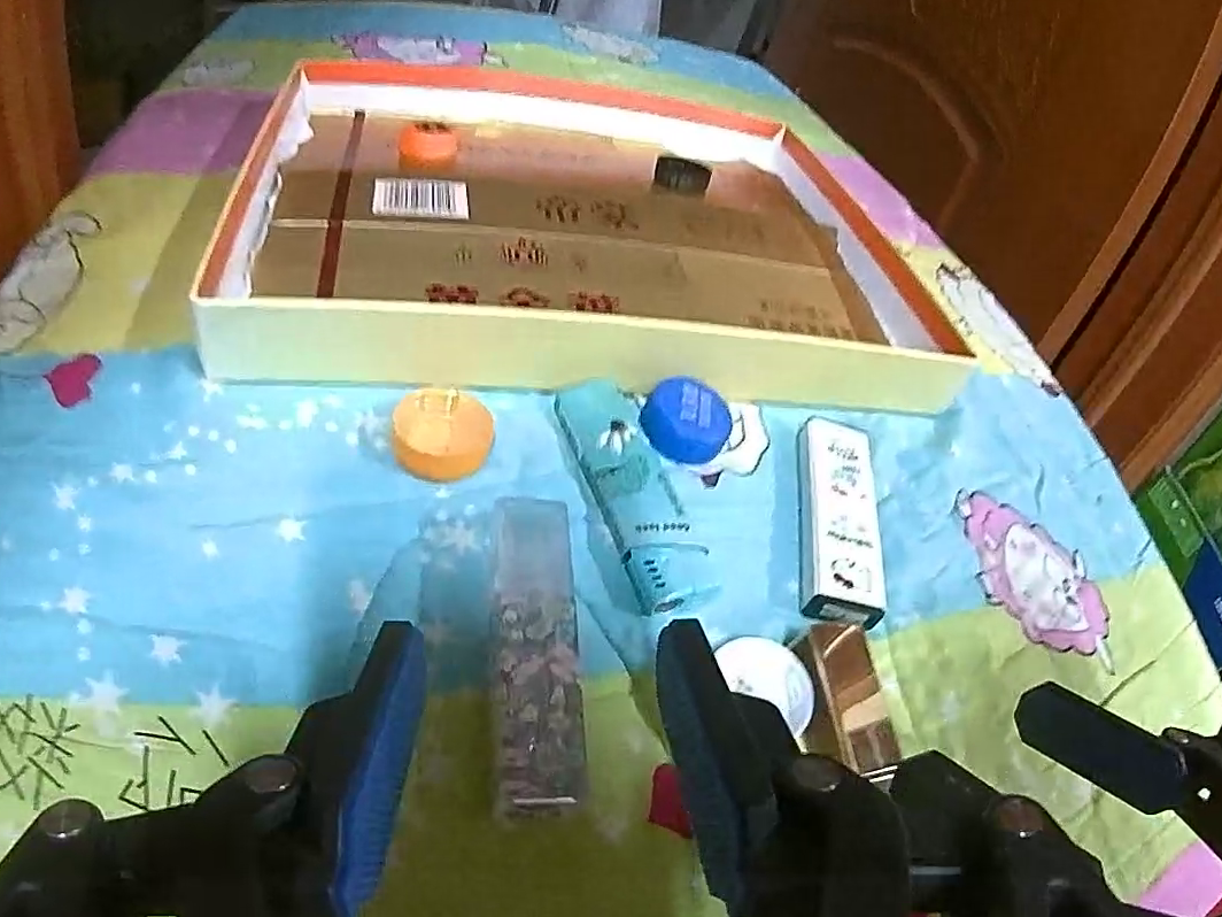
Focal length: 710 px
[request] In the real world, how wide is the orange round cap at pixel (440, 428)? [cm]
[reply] About 3.0 cm.
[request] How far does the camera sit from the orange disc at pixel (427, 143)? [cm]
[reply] About 32.5 cm.
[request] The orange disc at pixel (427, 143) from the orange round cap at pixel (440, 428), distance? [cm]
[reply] About 19.1 cm.
